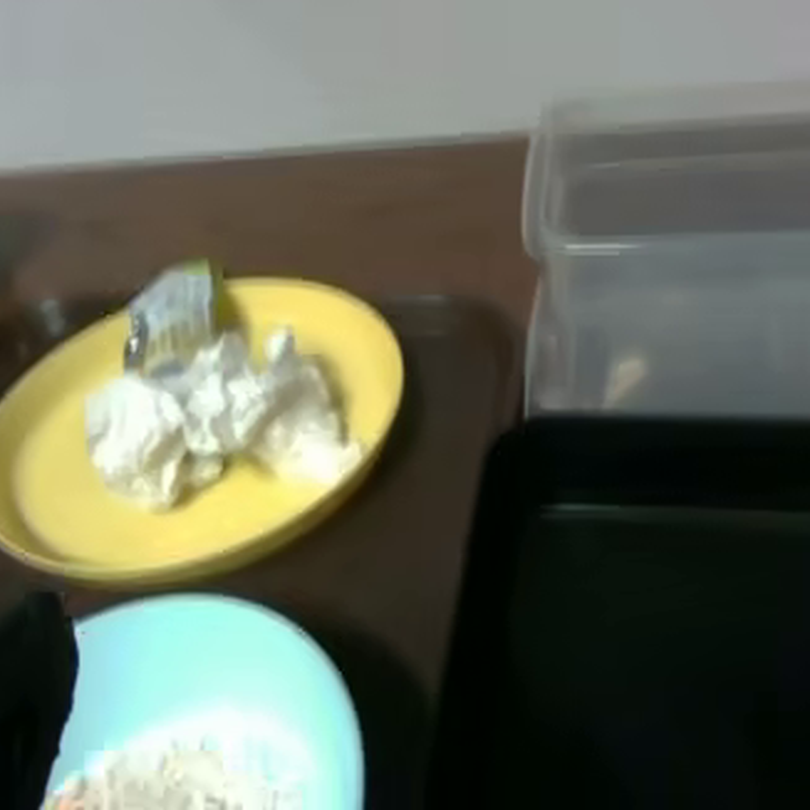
Is the horizontal gap from the plate at (55, 521) to the left edge bigger than half the image width?
No
Which vertical rule-of-thirds line is the plate at (55, 521) farther from: right or left?
Right
